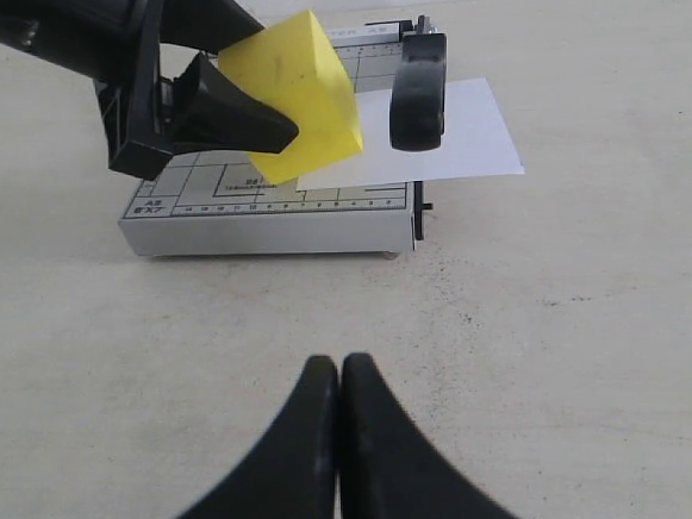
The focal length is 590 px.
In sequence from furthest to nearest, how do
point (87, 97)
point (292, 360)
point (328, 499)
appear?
point (87, 97) → point (292, 360) → point (328, 499)

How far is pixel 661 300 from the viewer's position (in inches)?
12.12

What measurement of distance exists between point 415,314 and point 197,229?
0.139 meters

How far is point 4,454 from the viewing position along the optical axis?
29.7 centimetres

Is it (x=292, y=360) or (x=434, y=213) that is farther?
(x=434, y=213)

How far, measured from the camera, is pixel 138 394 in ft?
1.019

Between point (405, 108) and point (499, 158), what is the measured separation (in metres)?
0.162

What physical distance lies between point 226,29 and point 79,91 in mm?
314

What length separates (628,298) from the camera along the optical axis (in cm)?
31.2

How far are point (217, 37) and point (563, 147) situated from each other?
0.241 m

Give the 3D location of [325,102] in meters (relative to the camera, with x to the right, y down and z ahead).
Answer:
(-0.011, -0.086, 0.317)

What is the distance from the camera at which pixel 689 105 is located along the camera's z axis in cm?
41.9

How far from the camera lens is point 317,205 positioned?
0.337 metres

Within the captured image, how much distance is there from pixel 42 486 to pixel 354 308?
0.174 meters

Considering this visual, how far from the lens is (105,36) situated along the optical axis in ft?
0.827

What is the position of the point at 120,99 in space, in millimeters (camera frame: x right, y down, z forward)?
(-98, -70, 255)

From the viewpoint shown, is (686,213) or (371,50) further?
(371,50)

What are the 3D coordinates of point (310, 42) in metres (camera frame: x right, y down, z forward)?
(-0.019, -0.116, 0.310)

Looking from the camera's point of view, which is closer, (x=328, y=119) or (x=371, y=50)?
(x=328, y=119)

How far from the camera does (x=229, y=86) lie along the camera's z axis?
280mm

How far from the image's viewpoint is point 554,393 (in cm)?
28.0

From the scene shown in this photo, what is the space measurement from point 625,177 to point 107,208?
0.355 meters

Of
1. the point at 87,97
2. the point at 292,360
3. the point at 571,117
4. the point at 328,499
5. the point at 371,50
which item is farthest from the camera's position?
the point at 87,97
